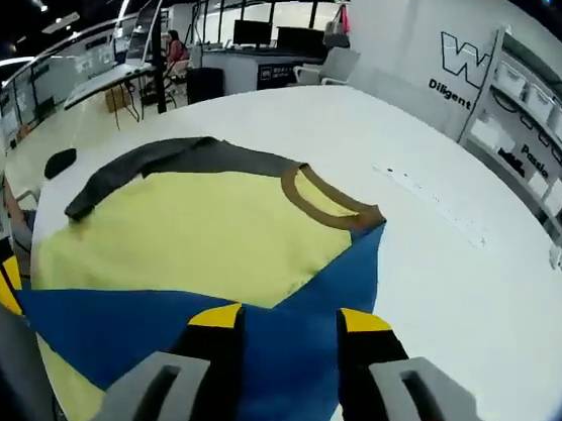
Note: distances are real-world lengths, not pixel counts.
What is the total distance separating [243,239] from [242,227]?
0.015m

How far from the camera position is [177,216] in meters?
0.222

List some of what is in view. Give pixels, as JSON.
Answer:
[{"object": "blue sleeve", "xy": [117, 330]}]

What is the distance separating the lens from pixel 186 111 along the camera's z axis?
448mm

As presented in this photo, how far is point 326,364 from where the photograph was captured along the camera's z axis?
0.130m

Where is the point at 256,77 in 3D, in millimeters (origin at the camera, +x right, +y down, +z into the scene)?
(-240, -1260, 1719)

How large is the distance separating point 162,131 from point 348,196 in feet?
1.233

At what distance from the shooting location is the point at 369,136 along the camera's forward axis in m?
0.440

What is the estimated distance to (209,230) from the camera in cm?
21.5

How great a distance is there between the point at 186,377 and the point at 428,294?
0.242m

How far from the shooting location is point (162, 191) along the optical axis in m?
0.247

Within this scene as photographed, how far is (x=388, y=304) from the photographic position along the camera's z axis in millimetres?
177

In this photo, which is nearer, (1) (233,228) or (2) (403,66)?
(1) (233,228)

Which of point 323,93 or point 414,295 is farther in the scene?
point 323,93

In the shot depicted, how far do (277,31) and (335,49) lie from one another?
1.847 metres

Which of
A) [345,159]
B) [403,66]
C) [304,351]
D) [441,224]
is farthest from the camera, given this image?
[403,66]

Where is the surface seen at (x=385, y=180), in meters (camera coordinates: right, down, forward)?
(0.174, -0.051, 0.322)

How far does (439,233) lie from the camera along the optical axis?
0.251 m
